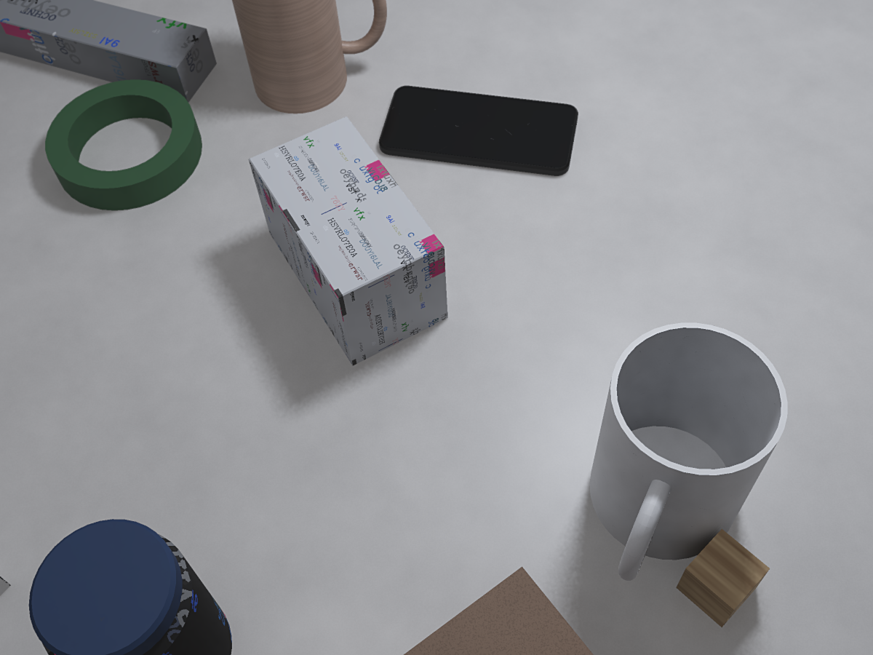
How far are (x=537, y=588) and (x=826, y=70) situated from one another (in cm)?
48.5

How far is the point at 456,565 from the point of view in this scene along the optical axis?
0.561 m

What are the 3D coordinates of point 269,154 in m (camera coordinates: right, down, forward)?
(-0.107, -0.110, 0.633)

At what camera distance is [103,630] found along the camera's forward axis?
434 mm

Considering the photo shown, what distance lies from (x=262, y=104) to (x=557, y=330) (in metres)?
0.302

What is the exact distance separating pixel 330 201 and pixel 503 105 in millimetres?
199

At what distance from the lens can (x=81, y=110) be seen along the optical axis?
73.8 cm

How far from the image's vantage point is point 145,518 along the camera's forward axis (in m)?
0.584

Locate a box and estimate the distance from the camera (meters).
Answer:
(352, 239), 0.593 meters

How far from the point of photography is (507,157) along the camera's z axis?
717mm

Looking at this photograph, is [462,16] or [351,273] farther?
[462,16]

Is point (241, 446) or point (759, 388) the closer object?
point (759, 388)

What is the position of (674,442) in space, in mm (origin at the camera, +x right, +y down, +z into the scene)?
(142, 69, 593)

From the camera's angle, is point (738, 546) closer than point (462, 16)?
Yes

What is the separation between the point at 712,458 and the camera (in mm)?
586

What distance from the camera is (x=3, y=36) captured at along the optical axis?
2.600 feet

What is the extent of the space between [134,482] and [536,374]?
0.837ft

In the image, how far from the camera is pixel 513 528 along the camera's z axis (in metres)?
0.572
